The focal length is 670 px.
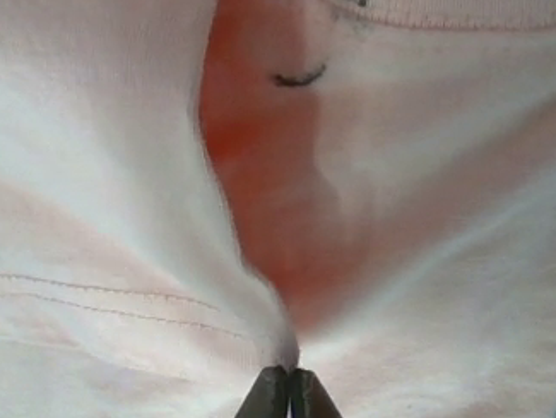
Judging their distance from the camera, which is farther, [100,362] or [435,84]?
[100,362]

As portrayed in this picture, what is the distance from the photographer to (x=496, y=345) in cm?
15.3

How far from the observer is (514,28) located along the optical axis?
0.114 meters

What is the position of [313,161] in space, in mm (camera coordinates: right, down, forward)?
(7, -9, 140)

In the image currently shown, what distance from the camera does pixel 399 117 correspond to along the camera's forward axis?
130 millimetres

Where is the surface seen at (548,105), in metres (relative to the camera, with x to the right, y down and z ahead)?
(0.049, -0.019, 0.123)

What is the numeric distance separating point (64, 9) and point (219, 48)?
0.028 meters

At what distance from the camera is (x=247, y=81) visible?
0.437 feet

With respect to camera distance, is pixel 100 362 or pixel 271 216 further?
pixel 100 362

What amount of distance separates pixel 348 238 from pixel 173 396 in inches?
3.00

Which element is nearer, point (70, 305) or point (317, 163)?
point (317, 163)

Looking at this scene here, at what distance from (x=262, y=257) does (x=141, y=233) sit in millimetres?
28

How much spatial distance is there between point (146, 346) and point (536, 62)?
11.2 cm

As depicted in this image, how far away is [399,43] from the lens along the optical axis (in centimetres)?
12.1

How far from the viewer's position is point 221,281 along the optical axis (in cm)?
15.3

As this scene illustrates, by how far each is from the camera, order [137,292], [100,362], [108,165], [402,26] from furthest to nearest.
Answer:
[100,362]
[137,292]
[108,165]
[402,26]

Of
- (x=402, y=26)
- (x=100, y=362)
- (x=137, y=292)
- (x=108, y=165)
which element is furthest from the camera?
(x=100, y=362)

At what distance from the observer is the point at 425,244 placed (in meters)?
0.142

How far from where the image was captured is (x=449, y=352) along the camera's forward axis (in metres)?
0.157

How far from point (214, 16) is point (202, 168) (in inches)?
1.18

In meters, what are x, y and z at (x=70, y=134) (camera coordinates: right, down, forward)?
(-0.041, -0.014, 0.136)

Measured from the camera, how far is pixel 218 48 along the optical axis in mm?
131
